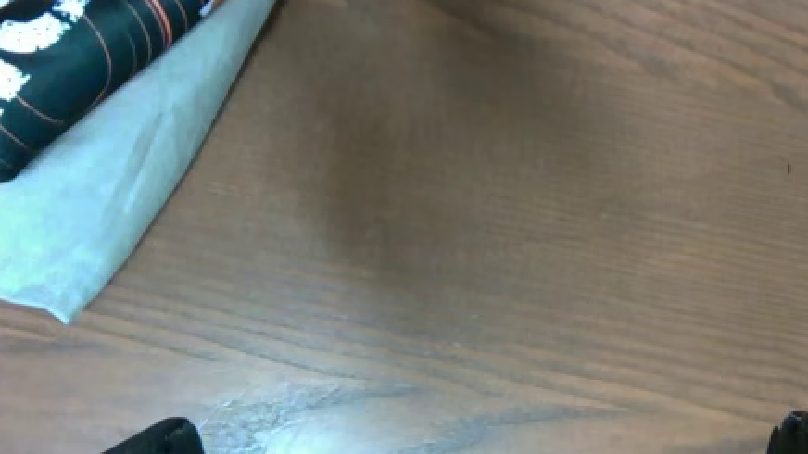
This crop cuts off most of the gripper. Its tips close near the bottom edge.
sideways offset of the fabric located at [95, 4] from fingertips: Left by 15 cm.
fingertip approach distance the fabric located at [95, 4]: 17 cm.
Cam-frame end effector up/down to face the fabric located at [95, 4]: Up.
